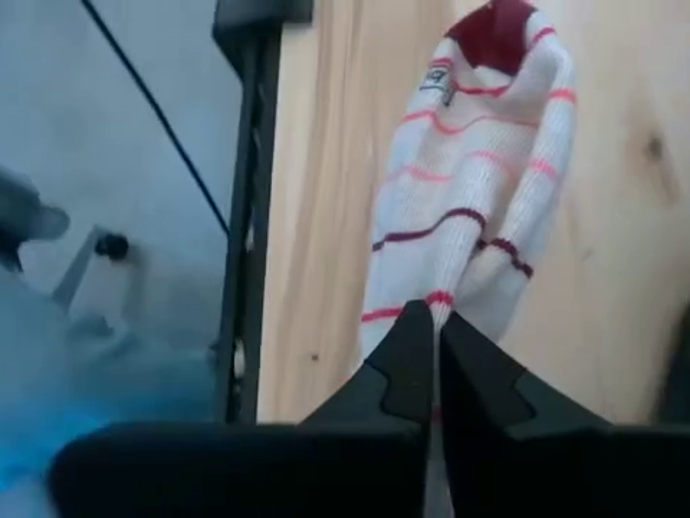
1. What's the 3D distance the striped sock at <480, 189> to the surface at <473, 164>? In inches, please.
0.4 in
2. What's the 3D distance the surface at <350, 177> to the surface at <373, 52>?
(A) 3.0 in (B) 1.4 in
A
3. What's the 3D distance the surface at <689, 35> to the surface at <355, 333>?
(A) 8.6 in (B) 4.1 in
A
4. What's the 3D distance the surface at <477, 78> to the surface at <513, 285>?
(A) 4.6 in (B) 2.8 in
B
